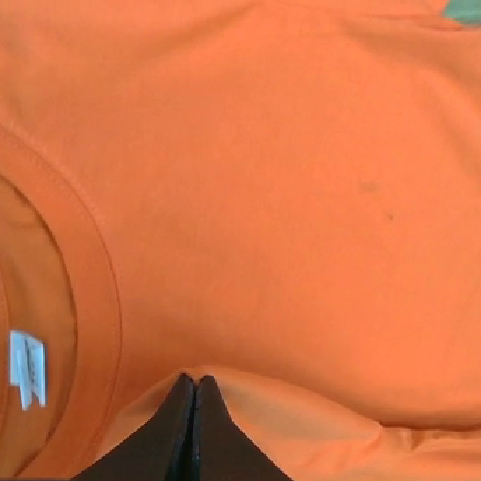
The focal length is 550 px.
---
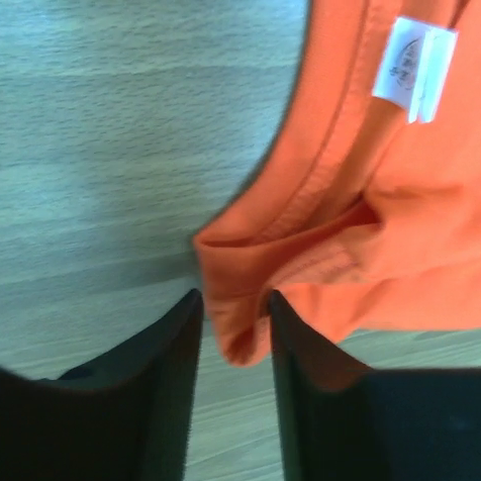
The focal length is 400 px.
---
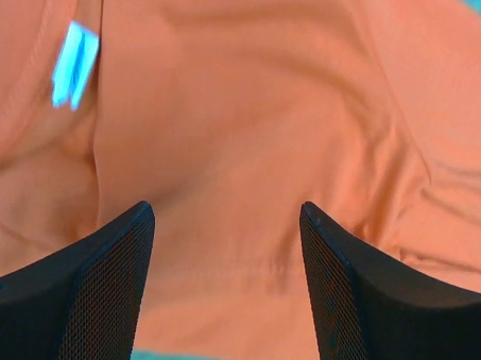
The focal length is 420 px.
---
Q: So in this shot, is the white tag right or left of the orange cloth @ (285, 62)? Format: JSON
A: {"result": "left"}
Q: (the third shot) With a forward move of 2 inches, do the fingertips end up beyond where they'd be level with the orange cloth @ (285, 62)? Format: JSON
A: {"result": false}
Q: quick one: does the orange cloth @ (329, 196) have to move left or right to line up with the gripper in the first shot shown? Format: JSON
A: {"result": "left"}
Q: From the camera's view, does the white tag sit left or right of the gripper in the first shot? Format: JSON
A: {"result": "left"}
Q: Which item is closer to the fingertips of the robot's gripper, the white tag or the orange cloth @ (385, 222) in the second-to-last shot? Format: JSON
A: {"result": "orange cloth"}
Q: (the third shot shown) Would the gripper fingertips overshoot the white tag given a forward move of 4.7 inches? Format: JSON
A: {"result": true}
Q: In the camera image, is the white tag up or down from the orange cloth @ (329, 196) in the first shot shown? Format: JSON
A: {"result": "down"}
